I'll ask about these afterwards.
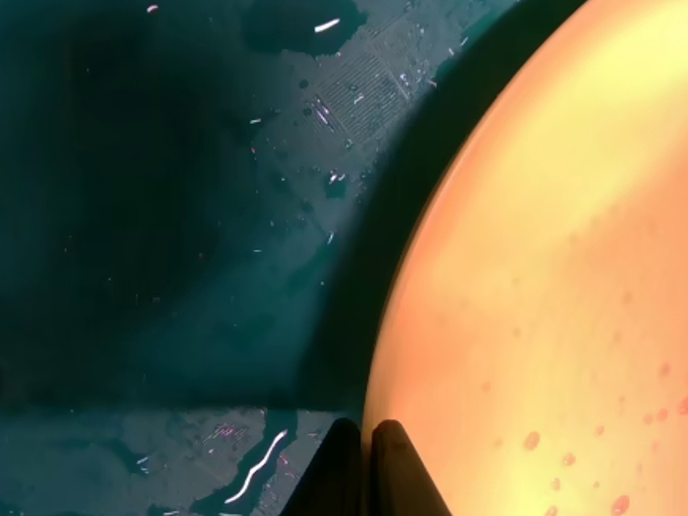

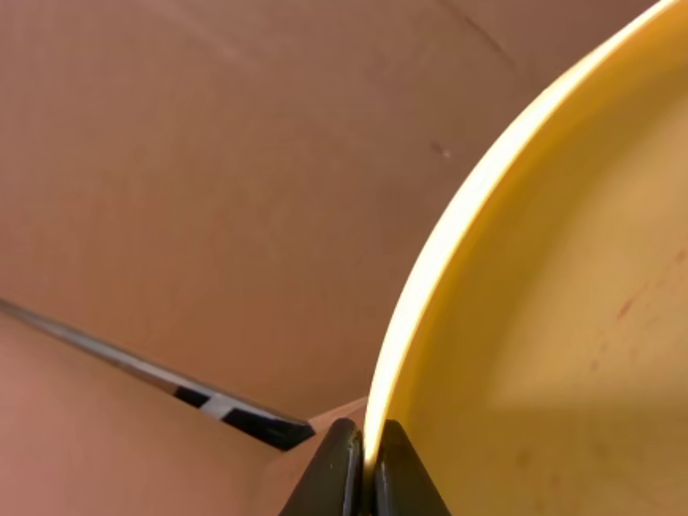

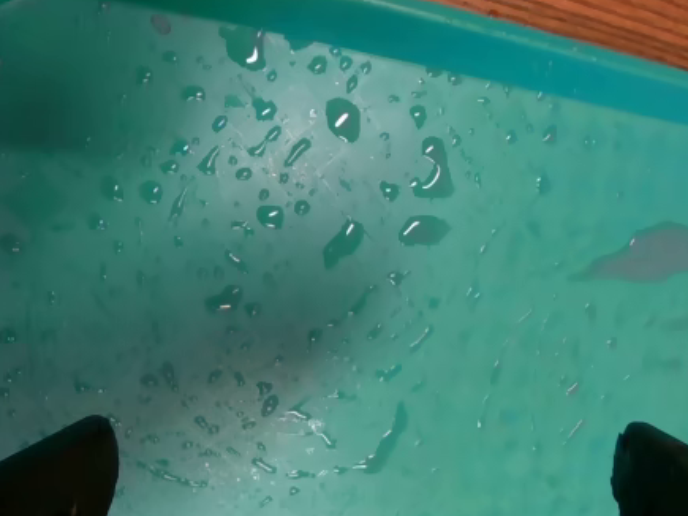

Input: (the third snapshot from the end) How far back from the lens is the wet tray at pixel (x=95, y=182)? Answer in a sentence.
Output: It's about 87 mm away.
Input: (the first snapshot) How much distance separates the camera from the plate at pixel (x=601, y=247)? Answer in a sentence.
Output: I'd say 106 mm.
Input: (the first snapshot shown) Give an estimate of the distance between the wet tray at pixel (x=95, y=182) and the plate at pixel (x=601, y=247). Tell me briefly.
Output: Straight line: 98 mm.
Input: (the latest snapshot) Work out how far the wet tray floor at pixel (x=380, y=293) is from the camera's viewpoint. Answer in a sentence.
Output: It's roughly 186 mm from the lens.
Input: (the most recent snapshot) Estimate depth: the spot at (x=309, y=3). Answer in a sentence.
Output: The camera is 148 mm from the spot at (x=309, y=3).
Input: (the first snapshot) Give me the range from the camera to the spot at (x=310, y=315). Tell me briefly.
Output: About 100 mm.
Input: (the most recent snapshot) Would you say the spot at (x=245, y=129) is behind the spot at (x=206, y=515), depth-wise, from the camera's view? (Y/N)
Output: N
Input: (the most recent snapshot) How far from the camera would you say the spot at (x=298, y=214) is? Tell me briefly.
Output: About 171 mm.
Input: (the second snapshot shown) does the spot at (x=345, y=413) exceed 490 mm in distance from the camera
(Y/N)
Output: Y
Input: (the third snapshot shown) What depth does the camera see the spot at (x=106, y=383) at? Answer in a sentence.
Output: It's about 166 mm away.
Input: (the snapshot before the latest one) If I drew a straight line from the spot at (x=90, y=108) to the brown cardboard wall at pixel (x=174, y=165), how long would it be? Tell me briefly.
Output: Just about 93 mm.
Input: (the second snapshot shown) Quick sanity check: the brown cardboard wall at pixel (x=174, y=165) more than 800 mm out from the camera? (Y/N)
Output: N
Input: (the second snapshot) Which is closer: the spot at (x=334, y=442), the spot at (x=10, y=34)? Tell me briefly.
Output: The spot at (x=334, y=442).
